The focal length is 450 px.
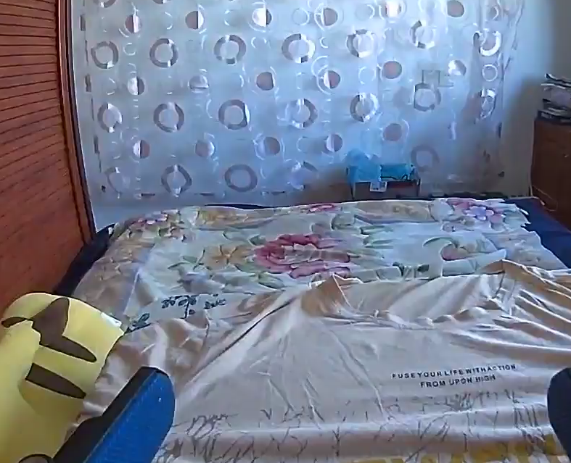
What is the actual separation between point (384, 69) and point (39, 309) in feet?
5.986

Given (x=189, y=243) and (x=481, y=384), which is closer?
(x=481, y=384)

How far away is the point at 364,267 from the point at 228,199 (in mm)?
1180

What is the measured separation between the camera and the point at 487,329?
1.202 ft

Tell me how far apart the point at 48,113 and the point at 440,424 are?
1.136 metres

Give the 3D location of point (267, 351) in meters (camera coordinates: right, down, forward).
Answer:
(-0.017, 0.099, 0.363)

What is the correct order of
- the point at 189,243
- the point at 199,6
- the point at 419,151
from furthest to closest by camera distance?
the point at 419,151 > the point at 199,6 > the point at 189,243

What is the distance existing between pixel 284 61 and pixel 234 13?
32.6 cm

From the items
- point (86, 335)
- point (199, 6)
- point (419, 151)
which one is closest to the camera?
point (86, 335)

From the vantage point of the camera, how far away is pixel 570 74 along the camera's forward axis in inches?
75.06

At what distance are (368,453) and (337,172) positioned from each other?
190.4cm

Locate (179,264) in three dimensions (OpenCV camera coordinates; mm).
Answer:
(-273, 83, 1130)

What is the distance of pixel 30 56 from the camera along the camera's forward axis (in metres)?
0.901

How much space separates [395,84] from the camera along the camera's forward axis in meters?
1.967

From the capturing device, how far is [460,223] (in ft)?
4.256

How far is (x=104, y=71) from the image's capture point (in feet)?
6.277

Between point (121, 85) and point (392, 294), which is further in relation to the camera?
point (121, 85)

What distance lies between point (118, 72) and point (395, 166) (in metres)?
1.376

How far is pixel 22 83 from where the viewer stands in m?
0.882

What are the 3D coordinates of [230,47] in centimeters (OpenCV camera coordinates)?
(-27.0, -82.4, 189.8)

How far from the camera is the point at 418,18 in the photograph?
6.083ft

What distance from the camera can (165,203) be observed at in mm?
2130

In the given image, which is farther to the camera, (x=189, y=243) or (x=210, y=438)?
(x=189, y=243)
